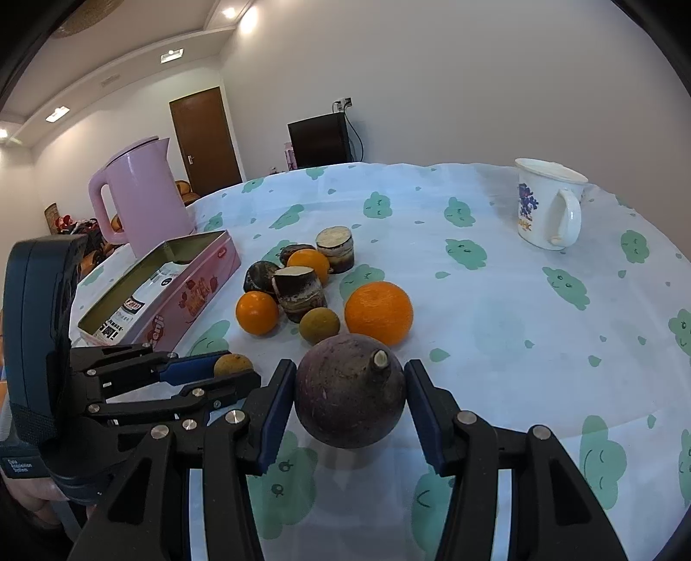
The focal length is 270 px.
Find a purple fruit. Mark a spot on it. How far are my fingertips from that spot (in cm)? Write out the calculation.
Where the fingertips would meet: at (351, 370), depth ≈ 12.9 cm
Purple fruit: at (350, 391), depth ≈ 9.1 cm
Forward = object depth − fingertip depth = 9.1 − 12.9 = -3.8 cm
Right of the fingertips ≈ -0.1 cm
Down from the fingertips ≈ -0.3 cm
Total distance = √(forward² + right² + down²) = √((-3.8)² + (-0.1)² + (-0.3)²) = 3.8 cm
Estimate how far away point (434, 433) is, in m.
0.069
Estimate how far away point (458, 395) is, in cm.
14.2
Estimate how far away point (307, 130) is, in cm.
180.1
